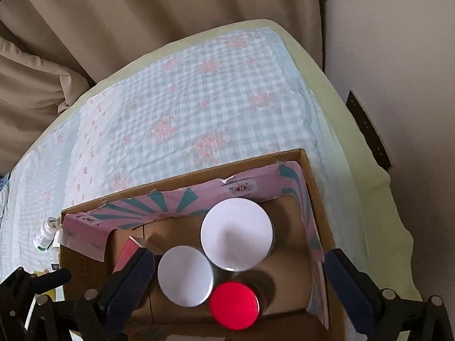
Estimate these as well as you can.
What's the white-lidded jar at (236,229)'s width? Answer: approximately 6.8cm
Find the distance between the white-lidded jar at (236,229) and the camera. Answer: approximately 18.1cm
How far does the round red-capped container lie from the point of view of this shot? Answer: approximately 17.5cm
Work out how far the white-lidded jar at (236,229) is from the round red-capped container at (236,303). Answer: approximately 7.5cm
